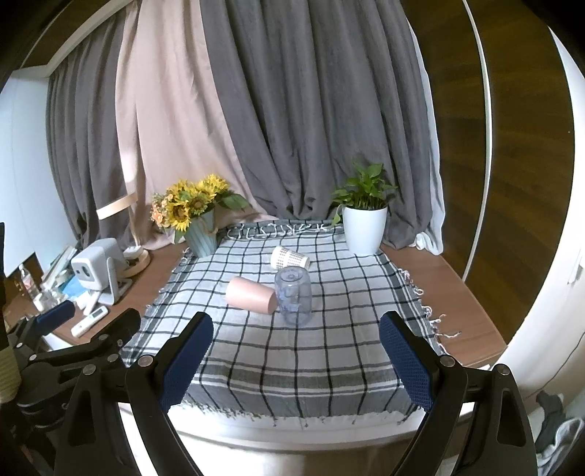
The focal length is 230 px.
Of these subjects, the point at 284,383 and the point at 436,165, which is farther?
the point at 436,165

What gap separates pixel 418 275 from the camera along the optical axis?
0.566m

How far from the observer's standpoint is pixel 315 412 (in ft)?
1.193

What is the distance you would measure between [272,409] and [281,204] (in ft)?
2.174

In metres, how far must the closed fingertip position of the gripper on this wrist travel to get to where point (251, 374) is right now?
0.308

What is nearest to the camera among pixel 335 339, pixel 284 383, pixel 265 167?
pixel 284 383

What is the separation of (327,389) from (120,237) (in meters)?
1.135

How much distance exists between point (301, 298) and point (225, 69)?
0.757 m

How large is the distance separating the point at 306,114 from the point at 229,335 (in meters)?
0.649

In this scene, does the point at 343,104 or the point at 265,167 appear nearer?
the point at 343,104

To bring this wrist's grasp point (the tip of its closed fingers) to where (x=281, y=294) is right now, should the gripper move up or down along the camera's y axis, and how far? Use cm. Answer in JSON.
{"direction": "down", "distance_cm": 4.2}

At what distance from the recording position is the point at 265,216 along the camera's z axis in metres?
0.890

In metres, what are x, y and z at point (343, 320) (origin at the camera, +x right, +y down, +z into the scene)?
(0.104, 0.147, 0.461)

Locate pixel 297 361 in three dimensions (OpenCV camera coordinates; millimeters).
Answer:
(3, 203, 383)

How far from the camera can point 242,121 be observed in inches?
25.20

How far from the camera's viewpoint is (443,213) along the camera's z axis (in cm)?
60.0

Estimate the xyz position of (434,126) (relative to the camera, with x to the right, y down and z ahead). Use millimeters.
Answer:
(434, -391, 525)

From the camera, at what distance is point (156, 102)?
22.54 inches

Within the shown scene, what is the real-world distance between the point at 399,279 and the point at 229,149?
2.380 ft

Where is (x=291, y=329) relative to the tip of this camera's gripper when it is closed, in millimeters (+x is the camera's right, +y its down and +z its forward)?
(-10, 127, 328)

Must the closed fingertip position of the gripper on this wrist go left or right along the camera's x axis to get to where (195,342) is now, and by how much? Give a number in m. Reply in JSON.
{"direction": "left", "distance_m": 0.046}

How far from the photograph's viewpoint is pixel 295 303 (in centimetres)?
41.3

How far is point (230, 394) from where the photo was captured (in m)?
0.353

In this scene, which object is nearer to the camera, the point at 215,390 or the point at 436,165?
the point at 215,390

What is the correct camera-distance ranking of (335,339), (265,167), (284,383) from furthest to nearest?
1. (265,167)
2. (335,339)
3. (284,383)

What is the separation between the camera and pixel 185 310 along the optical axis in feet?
1.713

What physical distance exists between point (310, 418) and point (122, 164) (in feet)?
3.546
